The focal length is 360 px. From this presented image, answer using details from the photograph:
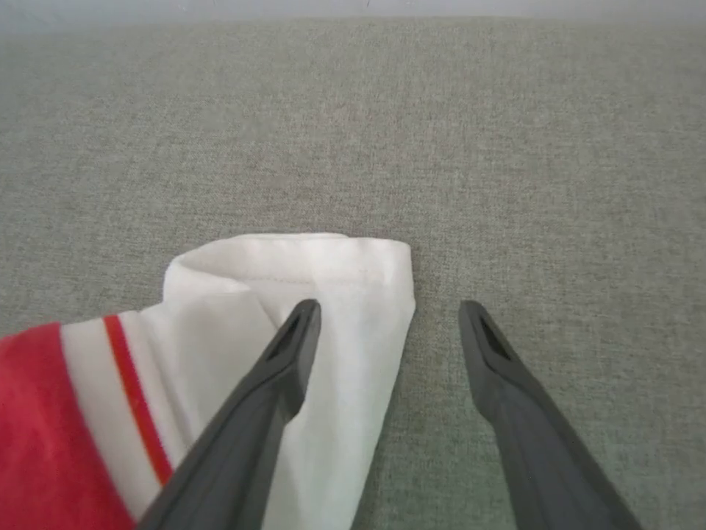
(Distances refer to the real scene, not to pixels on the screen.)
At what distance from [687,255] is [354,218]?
0.452 ft

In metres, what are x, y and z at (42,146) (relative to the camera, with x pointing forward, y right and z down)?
(0.206, -0.167, -0.064)

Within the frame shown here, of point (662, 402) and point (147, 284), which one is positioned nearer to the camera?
point (662, 402)

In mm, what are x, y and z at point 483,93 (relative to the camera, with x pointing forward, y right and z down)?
(180, 67, -88)

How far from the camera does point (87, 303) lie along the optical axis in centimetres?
15.9

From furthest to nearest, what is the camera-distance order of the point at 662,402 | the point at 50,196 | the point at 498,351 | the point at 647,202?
the point at 50,196 → the point at 647,202 → the point at 662,402 → the point at 498,351

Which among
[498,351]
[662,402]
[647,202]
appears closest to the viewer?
[498,351]

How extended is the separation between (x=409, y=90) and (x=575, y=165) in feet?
0.299

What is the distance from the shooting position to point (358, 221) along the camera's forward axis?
0.157m

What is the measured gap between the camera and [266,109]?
194 millimetres

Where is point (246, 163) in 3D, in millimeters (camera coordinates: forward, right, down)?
(179, -50, -48)

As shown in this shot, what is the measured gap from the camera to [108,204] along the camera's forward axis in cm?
18.0

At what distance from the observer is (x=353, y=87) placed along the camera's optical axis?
0.194 metres

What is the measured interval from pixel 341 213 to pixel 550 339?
3.83 inches

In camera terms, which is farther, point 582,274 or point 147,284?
point 147,284

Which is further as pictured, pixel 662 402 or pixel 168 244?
pixel 168 244

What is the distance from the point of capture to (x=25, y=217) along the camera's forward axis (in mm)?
185

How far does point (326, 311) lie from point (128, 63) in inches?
8.56

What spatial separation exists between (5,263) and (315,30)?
0.202m

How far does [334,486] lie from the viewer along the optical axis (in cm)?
10.9

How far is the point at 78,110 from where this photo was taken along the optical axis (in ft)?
0.712

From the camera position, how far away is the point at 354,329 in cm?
12.5

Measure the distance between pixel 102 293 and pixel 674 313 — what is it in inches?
8.98
